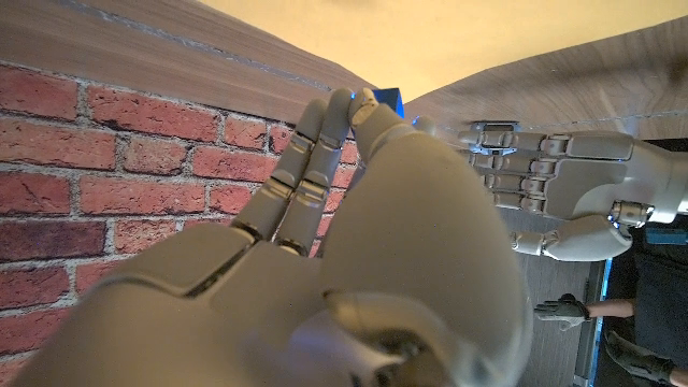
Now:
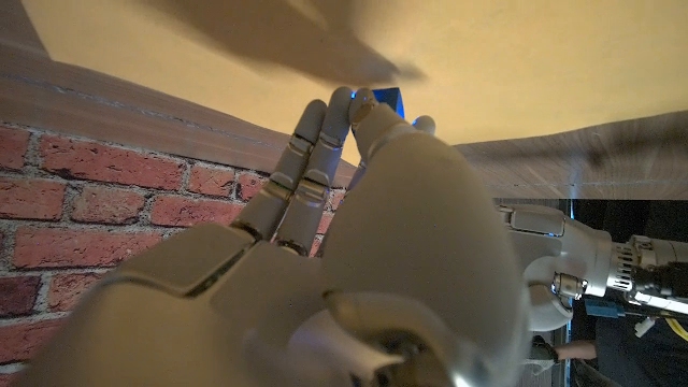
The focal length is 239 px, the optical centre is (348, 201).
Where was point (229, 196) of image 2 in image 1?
[262, 148]
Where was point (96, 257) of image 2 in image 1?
[149, 205]
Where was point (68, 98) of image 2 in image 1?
[113, 29]
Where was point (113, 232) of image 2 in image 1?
[161, 182]
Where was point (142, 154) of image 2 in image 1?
[179, 105]
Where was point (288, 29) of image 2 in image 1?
out of view
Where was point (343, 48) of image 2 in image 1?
out of view
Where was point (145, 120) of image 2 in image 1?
[185, 56]
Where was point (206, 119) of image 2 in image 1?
[247, 47]
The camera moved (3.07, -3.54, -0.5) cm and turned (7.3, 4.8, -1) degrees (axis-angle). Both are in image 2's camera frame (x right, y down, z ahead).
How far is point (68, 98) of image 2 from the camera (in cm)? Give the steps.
In image 1: (113, 29)
Lens distortion: small, but non-square pixels can throw off triangulation
Depth ≈ 23.9 cm
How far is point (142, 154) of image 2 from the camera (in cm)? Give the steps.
In image 1: (179, 105)
Lens distortion: small, but non-square pixels can throw off triangulation
Depth ≈ 46.0 cm
